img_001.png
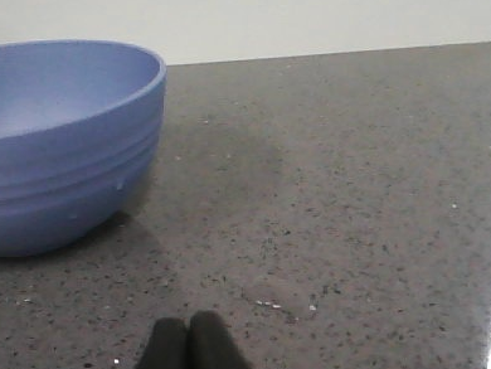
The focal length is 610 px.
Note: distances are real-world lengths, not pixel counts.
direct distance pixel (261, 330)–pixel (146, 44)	38 cm
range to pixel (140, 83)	31 cm
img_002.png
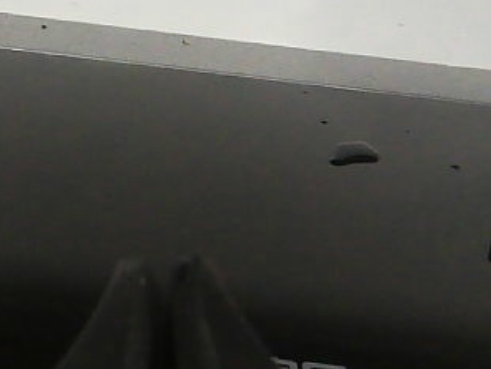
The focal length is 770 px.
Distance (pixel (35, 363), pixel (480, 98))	38 cm
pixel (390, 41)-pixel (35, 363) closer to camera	pixel (35, 363)
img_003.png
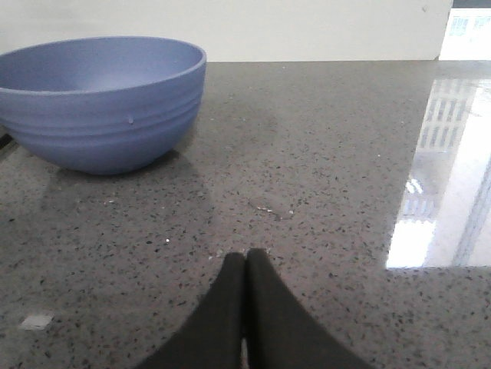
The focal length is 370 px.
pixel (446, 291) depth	18 cm
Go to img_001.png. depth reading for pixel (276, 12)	54 cm
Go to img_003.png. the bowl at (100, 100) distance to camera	20 cm
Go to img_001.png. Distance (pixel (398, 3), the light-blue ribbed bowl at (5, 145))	41 cm
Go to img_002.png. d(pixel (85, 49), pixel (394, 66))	22 cm
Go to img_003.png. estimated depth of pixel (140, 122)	22 cm
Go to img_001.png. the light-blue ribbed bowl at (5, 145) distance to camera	21 cm
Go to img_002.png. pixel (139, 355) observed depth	9 cm
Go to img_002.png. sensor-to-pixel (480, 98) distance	53 cm
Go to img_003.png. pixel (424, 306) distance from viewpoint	17 cm
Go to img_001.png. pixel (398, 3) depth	54 cm
